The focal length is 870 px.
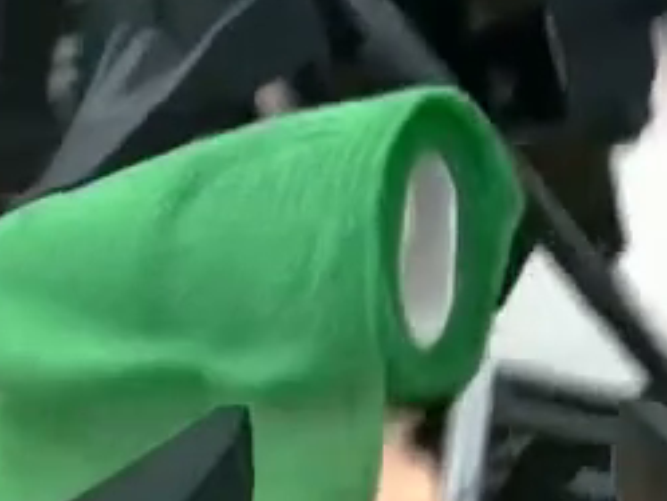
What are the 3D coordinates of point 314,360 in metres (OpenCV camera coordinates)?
(-0.003, 0.016, 0.123)

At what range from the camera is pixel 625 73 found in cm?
20.8

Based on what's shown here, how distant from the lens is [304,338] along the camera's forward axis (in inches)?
4.84

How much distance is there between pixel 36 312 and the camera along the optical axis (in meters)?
0.142

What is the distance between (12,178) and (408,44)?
1.427 feet

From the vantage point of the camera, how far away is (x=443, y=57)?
0.689ft

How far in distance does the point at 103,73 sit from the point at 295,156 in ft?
0.315

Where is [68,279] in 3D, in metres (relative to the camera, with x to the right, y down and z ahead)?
(-0.043, 0.005, 0.140)

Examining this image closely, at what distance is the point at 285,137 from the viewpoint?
133mm

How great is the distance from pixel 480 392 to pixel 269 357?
53.6 centimetres

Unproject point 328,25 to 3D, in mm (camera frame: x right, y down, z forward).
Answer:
(-1, -51, 199)

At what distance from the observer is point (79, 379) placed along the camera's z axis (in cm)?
13.5

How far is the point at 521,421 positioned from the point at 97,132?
0.599 m

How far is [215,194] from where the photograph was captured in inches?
5.23

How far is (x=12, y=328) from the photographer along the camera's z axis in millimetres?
143

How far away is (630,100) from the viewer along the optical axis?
0.210 meters

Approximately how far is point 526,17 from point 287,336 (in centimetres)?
10.8
